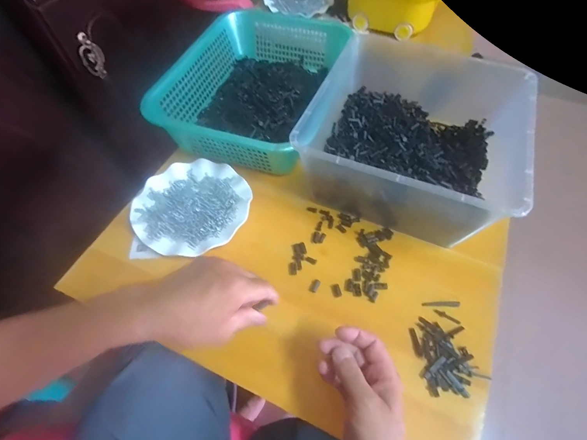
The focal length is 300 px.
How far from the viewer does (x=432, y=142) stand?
56.5cm

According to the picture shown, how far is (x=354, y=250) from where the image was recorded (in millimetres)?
471

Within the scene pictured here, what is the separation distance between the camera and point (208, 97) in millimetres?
652

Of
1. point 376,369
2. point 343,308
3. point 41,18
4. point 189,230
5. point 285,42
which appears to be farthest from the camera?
point 285,42

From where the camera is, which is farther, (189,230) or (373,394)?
(189,230)

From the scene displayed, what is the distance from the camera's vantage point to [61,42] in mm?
587

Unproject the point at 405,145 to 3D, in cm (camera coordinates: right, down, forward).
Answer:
(19.8, -13.2, 53.8)

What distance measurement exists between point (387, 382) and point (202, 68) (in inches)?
24.98

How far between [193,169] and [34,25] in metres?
0.372

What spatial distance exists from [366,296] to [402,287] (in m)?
0.055

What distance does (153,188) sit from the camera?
52.1 cm

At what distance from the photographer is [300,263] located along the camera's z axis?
1.509 feet

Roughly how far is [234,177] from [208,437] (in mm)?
401

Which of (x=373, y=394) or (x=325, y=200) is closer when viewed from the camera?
(x=373, y=394)

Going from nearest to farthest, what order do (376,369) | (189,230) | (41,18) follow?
1. (376,369)
2. (189,230)
3. (41,18)

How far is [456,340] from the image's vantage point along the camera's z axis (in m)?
0.393

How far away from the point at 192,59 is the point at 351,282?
1.669 ft

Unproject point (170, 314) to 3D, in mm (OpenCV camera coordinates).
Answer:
(-111, 86, 274)

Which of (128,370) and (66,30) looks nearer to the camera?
(128,370)

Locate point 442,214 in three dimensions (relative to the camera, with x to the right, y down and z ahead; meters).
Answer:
(0.216, -0.008, 0.436)

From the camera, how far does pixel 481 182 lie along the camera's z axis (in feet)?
1.570

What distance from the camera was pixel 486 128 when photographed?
53.5cm

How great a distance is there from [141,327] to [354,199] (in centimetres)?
35.5
